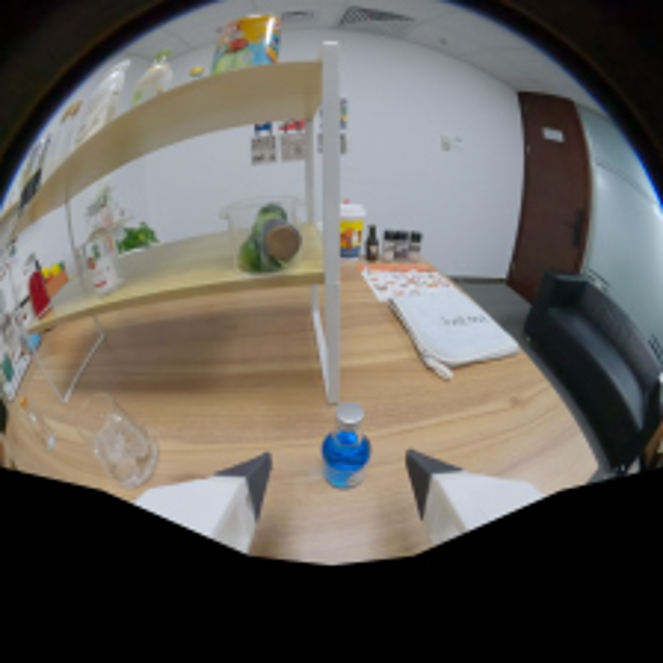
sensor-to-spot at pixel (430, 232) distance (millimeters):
2058
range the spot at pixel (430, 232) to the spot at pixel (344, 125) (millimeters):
1182
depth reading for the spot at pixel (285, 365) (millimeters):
343
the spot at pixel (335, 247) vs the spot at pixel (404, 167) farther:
spot at pixel (404, 167)
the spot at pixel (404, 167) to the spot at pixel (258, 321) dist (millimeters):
1950
